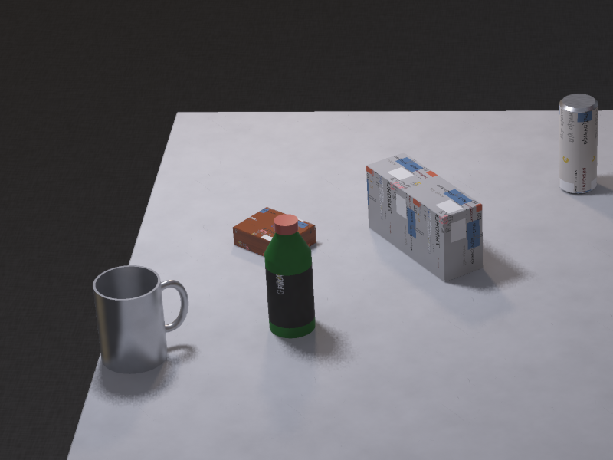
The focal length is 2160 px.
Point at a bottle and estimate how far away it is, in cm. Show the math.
Location: (289, 280)
Opposite edges: (285, 214), (293, 337)
Apparent size = sqrt((293 - 285)^2 + (337 - 214)^2) = 123 px
Real size ≈ 16.1 cm
Distance = focal length * real size / apparent size = 2160 * 16.1 / 123 = 282.7 cm
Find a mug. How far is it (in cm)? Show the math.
Location: (134, 317)
Opposite edges: (137, 265), (149, 370)
Apparent size = sqrt((149 - 137)^2 + (370 - 265)^2) = 106 px
Real size ≈ 13.1 cm
Distance = focal length * real size / apparent size = 2160 * 13.1 / 106 = 266.9 cm
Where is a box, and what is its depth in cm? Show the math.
Location: (425, 216)
Opposite edges: (401, 251), (447, 181)
Apparent size = sqrt((447 - 401)^2 + (251 - 181)^2) = 84 px
Real size ≈ 11.7 cm
Distance = focal length * real size / apparent size = 2160 * 11.7 / 84 = 300.9 cm
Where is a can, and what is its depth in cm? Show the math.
Location: (578, 143)
Opposite edges: (577, 194), (579, 93)
Apparent size = sqrt((579 - 577)^2 + (194 - 93)^2) = 101 px
Real size ≈ 14.1 cm
Distance = focal length * real size / apparent size = 2160 * 14.1 / 101 = 301.5 cm
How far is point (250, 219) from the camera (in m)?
2.928
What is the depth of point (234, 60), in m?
5.104
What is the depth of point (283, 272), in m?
2.669
